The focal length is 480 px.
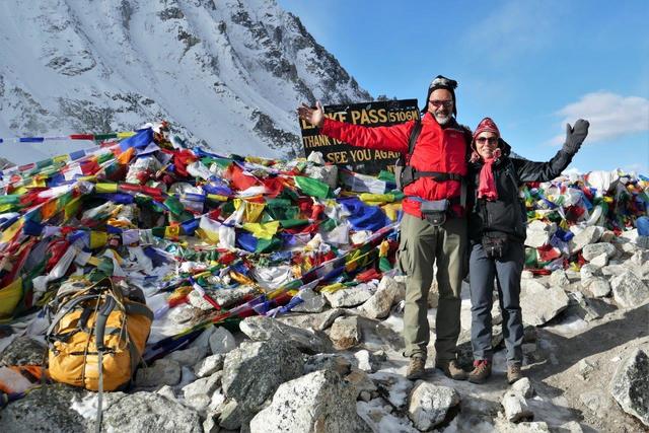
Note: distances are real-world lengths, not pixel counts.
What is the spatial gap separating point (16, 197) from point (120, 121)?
6380cm

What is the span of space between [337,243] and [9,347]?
417 cm

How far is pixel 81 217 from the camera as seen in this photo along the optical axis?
22.2ft

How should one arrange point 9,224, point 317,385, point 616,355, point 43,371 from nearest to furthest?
point 317,385
point 43,371
point 616,355
point 9,224

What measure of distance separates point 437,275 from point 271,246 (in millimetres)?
3167

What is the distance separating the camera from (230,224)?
22.5 ft

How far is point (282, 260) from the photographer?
20.7 feet

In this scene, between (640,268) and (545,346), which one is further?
(640,268)

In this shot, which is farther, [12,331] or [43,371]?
[12,331]

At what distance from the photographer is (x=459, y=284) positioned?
3.75 metres

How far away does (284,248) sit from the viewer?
6.70 metres

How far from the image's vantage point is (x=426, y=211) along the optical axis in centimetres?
362

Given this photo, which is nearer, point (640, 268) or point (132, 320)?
point (132, 320)

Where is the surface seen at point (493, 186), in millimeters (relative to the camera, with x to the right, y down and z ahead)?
(1289, -232, 3650)

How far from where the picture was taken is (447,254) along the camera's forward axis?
3762mm

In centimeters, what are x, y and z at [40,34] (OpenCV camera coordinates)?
(-4506, -2875, 7575)

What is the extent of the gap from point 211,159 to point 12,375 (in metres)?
5.54

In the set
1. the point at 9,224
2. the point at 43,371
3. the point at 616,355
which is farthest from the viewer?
the point at 9,224

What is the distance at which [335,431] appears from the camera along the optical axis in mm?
2670

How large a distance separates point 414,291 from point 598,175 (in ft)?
24.8

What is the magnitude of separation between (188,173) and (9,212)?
278 cm

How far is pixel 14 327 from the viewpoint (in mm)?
4398

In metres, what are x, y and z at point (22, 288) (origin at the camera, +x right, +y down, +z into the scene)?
(-3.06, 0.73, 4.85)
